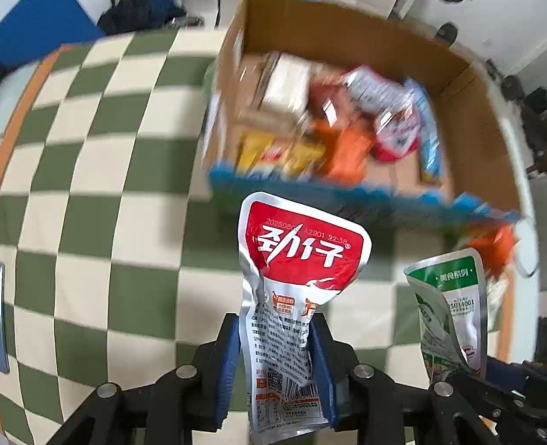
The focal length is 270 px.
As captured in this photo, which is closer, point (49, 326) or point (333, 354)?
point (333, 354)

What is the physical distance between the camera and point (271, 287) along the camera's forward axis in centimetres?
10.4

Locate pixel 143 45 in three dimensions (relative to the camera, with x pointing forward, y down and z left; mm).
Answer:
(329, -293, 206)

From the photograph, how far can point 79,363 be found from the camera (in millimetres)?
215

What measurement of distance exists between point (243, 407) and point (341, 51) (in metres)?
0.453

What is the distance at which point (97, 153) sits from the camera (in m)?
0.277

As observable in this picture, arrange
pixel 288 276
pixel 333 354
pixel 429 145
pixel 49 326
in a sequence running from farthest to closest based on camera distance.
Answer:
pixel 429 145 > pixel 49 326 > pixel 288 276 > pixel 333 354

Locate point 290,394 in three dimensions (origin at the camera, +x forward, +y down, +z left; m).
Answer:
(0.093, 0.070, -0.007)

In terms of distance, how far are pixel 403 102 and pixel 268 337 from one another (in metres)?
0.327

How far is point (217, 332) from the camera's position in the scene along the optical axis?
0.821ft

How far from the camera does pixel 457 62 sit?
0.893 ft

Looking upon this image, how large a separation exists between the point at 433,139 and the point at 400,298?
0.217 meters

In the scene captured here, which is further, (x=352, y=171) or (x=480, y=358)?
(x=352, y=171)

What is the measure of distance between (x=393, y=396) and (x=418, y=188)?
1.028ft

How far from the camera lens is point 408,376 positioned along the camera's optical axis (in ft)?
0.863

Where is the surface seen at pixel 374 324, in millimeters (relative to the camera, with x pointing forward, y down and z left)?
(274, 113, -115)

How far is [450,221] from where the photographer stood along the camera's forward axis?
234mm

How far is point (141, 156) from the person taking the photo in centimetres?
28.3

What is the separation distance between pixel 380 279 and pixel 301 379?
0.727 ft

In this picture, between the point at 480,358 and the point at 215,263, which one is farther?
the point at 215,263

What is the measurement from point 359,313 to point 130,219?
0.273m

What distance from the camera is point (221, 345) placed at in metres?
0.085

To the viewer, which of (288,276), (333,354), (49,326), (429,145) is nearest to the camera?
(333,354)
